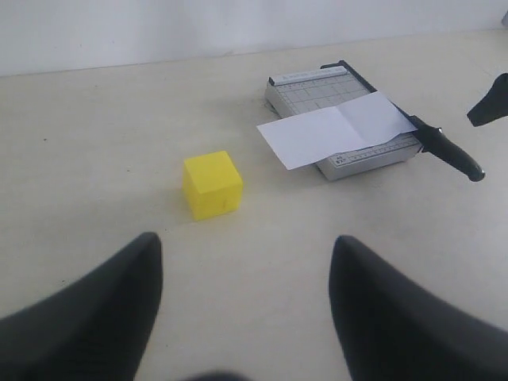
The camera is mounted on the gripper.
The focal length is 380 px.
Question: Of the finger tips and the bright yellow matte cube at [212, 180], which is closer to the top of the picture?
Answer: The bright yellow matte cube at [212, 180].

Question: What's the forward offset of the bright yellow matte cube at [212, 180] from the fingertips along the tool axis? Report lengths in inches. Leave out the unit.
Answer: 13.7

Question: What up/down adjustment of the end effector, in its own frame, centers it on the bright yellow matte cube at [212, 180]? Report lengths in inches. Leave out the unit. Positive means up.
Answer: -4.2

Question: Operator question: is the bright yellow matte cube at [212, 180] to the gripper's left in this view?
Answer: Yes.

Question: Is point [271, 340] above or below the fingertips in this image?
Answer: Below.

